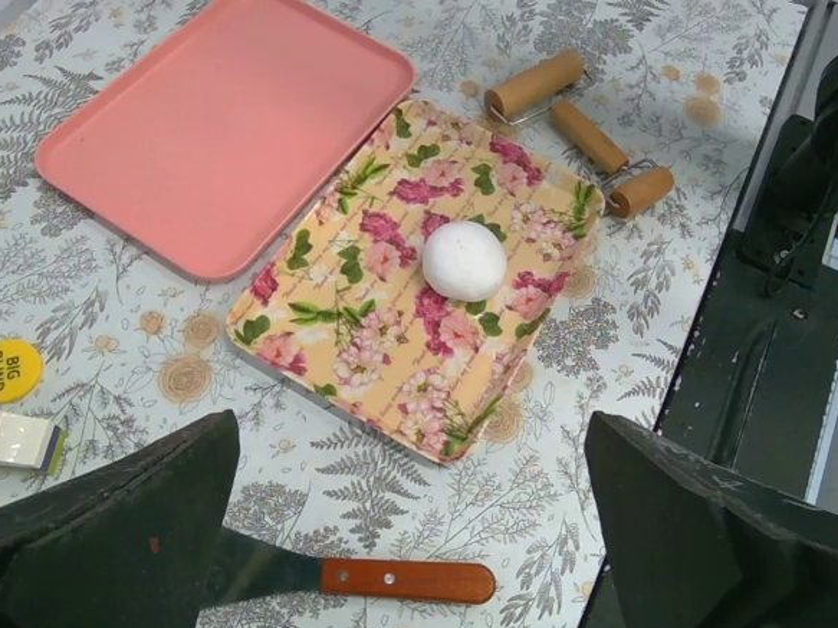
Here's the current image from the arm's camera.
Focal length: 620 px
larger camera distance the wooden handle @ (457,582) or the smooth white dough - the smooth white dough
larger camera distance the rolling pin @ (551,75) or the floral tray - the rolling pin
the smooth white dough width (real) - 6.8 cm
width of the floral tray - 21.5 cm
